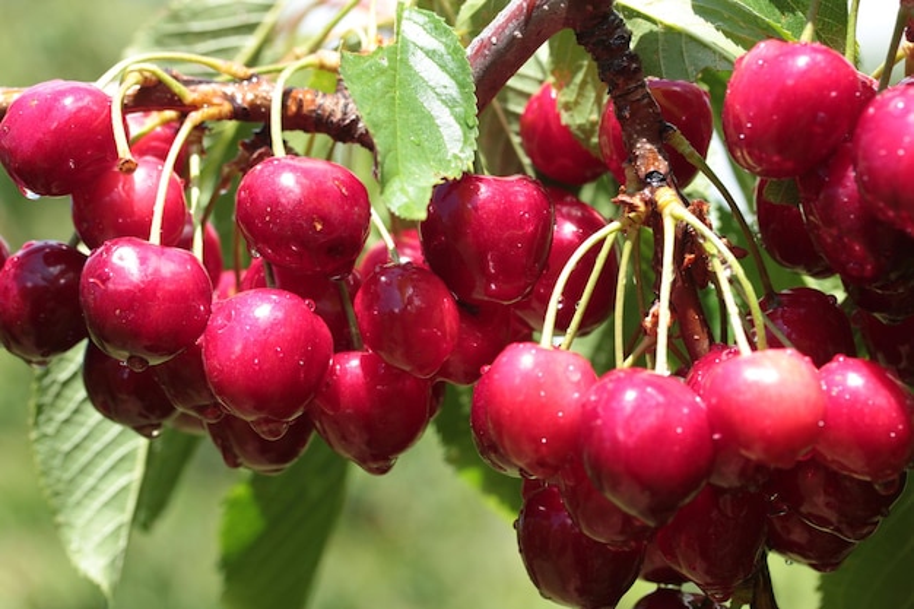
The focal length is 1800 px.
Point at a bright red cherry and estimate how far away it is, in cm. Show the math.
Pixel: (646, 441)
Opposite edges: (621, 368), (670, 517)
Apparent size = sqrt((670 - 621)^2 + (517 - 368)^2) = 157 px
Real size: about 2.4 cm
Distance = focal length * real size / apparent size = 1800 * 2.4 / 157 = 27.5 cm
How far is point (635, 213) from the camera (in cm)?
30.7
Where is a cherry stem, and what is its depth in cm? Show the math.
Pixel: (729, 199)
Opposite edges: (673, 127), (773, 292)
Apparent size = sqrt((773 - 673)^2 + (292 - 127)^2) = 193 px
Real size: about 3.5 cm
Distance = focal length * real size / apparent size = 1800 * 3.5 / 193 = 32.6 cm
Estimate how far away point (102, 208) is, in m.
0.340
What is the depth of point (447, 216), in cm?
31.7
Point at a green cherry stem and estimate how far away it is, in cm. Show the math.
Pixel: (567, 273)
Opposite edges: (540, 345), (613, 221)
Apparent size = sqrt((613 - 540)^2 + (345 - 221)^2) = 144 px
Real size: about 2.4 cm
Distance = focal length * real size / apparent size = 1800 * 2.4 / 144 = 30.0 cm
